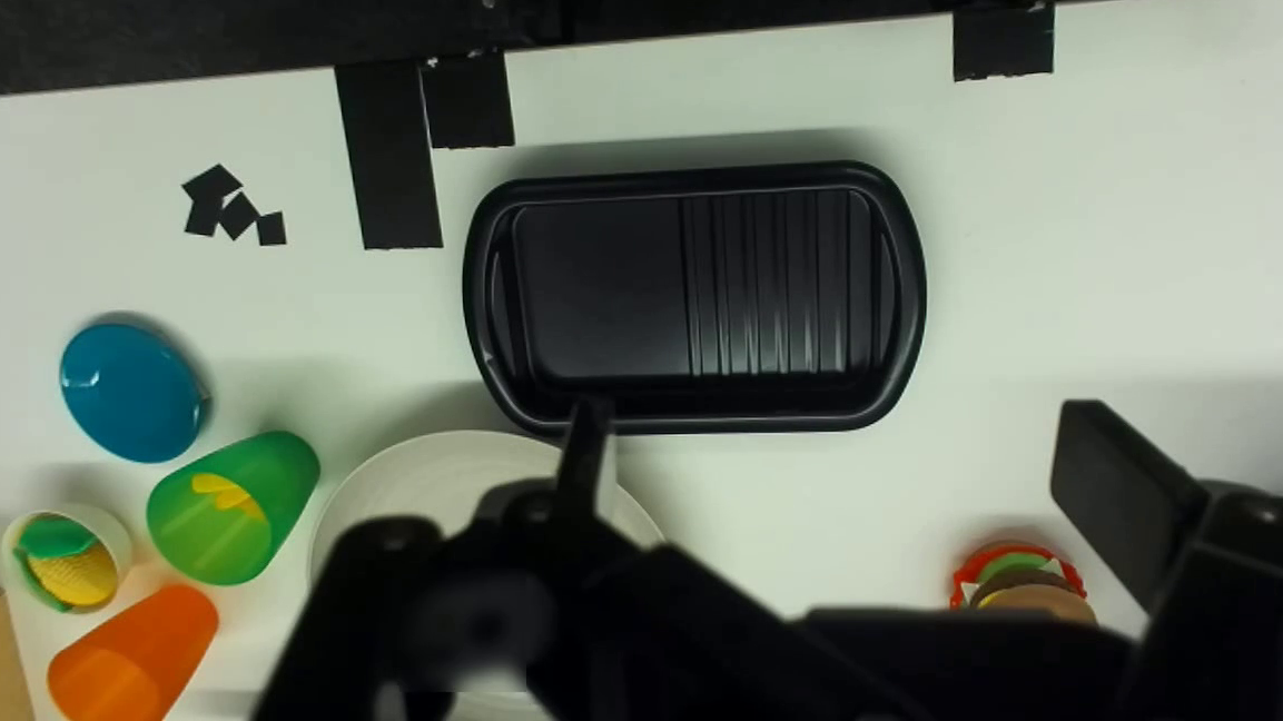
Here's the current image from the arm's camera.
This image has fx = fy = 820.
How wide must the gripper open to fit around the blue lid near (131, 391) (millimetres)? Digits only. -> 99
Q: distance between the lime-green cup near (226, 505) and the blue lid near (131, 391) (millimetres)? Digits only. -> 130
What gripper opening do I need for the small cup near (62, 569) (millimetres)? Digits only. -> 85
